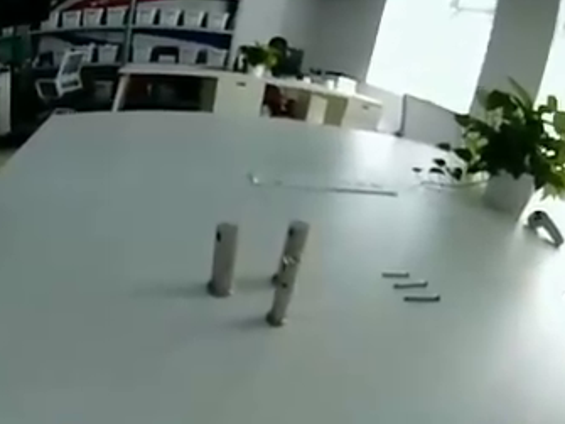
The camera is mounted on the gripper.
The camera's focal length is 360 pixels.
Using depth, how far is pixel <9, 331> from pixel <61, 76>? Tell me briefly.
Answer:
About 443.7 centimeters.
Taking depth into account, what's the distance between pixel <142, 141> and pixel <120, 9>? Tell me briefly.
Answer:
Somewhere around 475.0 centimeters.
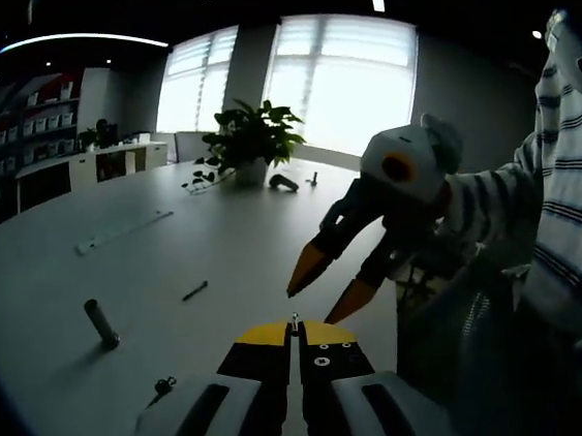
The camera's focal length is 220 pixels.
Using depth, how far is pixel <311, 276> from pixel <476, 170>? Tell me briefly.
Answer:
About 267.8 centimeters.
Taking depth into account, what's the distance between pixel <226, 96> and pixel <362, 319>? Tell me briefly.
Answer:
Somewhere around 309.9 centimeters.
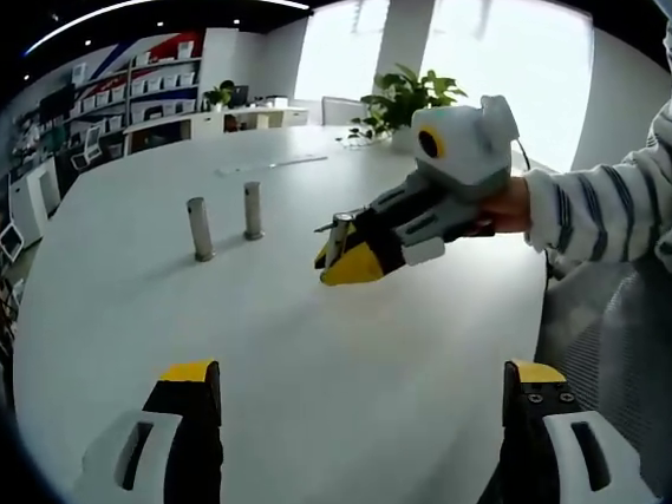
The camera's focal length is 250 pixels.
Using depth, how far is pixel <343, 109> from pixel <470, 453>? Tell me briefly.
Answer:
About 193.9 centimeters.
Taking depth into account, what's the distance between pixel <444, 372> and pixel <167, 131>? Tell me briefly.
Answer:
Somewhere around 518.7 centimeters.
